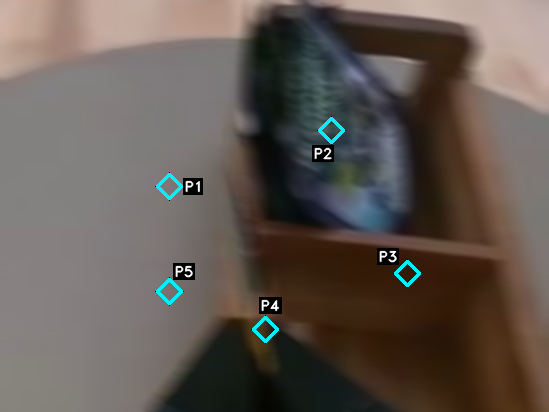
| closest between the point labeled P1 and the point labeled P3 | point labeled P3 |
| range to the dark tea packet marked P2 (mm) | 178 |
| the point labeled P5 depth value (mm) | 210 |
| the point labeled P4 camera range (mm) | 99 |
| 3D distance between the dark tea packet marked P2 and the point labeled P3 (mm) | 44 |
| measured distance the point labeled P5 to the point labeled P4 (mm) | 116 |
